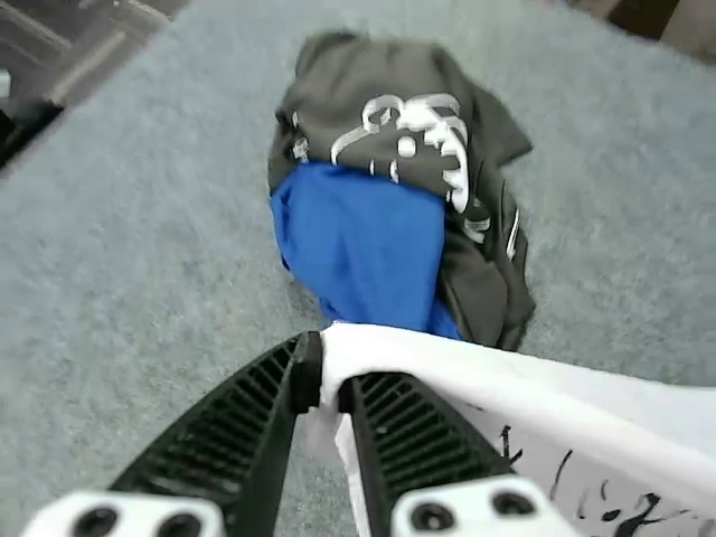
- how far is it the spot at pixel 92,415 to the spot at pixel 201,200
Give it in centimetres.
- 17.4 centimetres
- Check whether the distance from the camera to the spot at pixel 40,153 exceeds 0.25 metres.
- yes
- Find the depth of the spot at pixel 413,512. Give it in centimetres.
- 7.4 centimetres
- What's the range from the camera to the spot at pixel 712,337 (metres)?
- 0.306 metres
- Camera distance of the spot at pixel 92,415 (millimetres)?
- 352 millimetres
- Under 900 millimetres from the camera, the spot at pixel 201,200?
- yes
